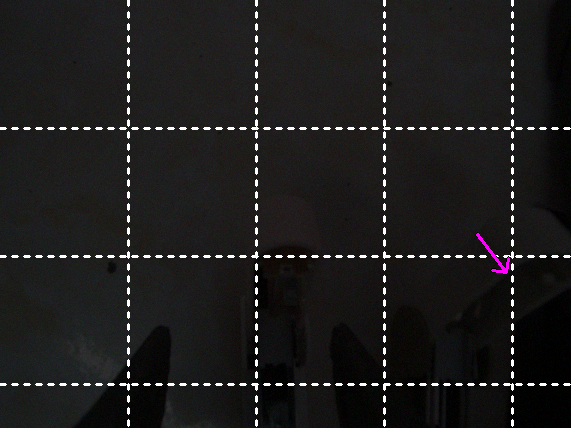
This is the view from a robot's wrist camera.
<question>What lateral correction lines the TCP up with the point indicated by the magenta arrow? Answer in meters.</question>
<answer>0.077 m to the right</answer>
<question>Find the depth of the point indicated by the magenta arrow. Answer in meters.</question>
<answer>0.084 m</answer>
